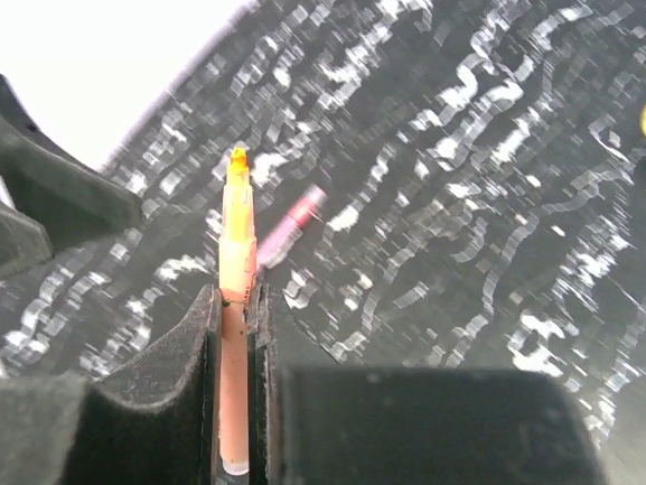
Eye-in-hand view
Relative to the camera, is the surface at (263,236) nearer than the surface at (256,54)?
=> Yes
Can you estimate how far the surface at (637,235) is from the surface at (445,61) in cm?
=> Around 24.9 centimeters
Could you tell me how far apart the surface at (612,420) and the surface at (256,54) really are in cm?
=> Around 54.9 centimeters
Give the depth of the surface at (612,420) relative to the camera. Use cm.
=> Around 30.5 centimeters
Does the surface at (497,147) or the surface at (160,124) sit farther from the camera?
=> The surface at (160,124)
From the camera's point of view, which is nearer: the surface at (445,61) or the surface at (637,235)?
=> The surface at (637,235)
